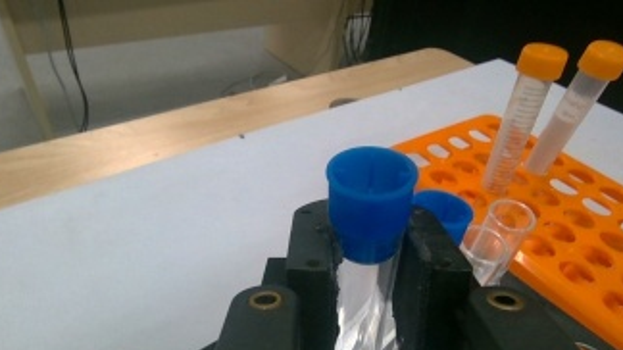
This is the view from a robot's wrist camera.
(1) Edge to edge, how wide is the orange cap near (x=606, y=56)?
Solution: Measured across, the orange cap near (x=606, y=56) comes to 21 mm.
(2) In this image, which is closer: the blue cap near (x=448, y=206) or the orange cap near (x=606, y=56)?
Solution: Of the blue cap near (x=448, y=206) and the orange cap near (x=606, y=56), the shallower in depth is the blue cap.
